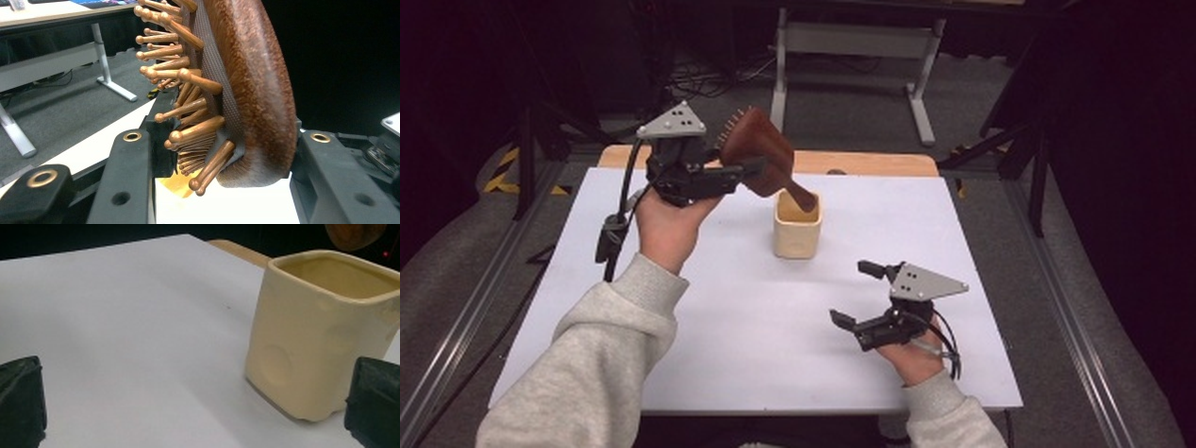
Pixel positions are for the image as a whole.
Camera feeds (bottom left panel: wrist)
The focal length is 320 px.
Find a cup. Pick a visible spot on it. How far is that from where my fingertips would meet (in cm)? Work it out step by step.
Where the fingertips would meet: pixel (193, 365), depth ≈ 11.2 cm
Cup: pixel (329, 334), depth ≈ 20.1 cm
Ahead = object depth − fingertip depth = 20.1 − 11.2 = 8.9 cm
Right of the fingertips ≈ 9.3 cm
Down from the fingertips ≈ -1.4 cm
Straight-line distance = √(ahead² + right² + down²) = √(8.9² + 9.3² + (-1.4)²) = 12.9 cm
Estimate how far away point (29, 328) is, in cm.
35.5
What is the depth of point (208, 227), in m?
1.211
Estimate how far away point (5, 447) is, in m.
0.070
